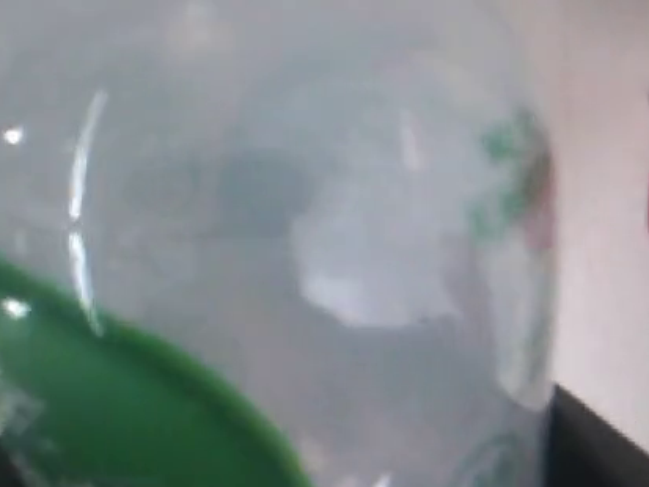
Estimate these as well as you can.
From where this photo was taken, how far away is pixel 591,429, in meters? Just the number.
0.101
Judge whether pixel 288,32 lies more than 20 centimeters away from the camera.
no
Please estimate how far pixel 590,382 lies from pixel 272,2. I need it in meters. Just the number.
0.084
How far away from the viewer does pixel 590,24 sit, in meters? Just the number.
0.112
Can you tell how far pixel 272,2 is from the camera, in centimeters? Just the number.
10.7
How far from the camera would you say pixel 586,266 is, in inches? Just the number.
5.0
